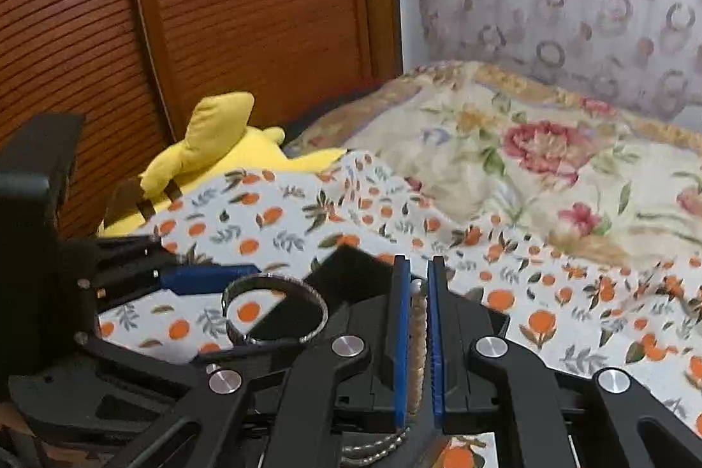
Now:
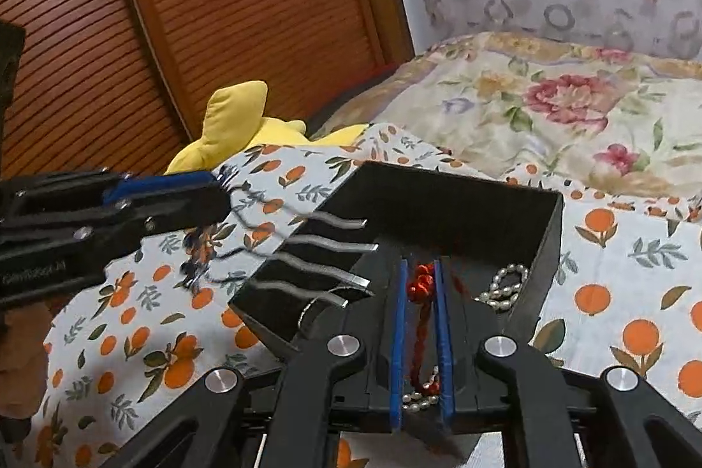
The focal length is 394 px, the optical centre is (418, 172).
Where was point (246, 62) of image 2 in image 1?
[237, 58]
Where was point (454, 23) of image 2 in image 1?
[447, 41]
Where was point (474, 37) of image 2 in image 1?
[463, 65]
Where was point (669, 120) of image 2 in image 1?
[637, 186]
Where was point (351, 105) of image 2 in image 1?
[332, 117]
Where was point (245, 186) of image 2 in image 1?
[223, 216]
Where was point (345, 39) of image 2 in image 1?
[337, 48]
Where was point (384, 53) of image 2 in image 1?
[373, 65]
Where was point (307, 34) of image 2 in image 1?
[300, 39]
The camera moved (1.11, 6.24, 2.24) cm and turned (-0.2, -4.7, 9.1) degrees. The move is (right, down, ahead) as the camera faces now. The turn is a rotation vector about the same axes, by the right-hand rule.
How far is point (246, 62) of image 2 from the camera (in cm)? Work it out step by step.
In image 1: (237, 58)
Lens distortion: too large to triangulate
Depth ≈ 89.6 cm
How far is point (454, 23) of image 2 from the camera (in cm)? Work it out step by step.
In image 1: (447, 41)
Lens distortion: too large to triangulate
Depth ≈ 215.1 cm
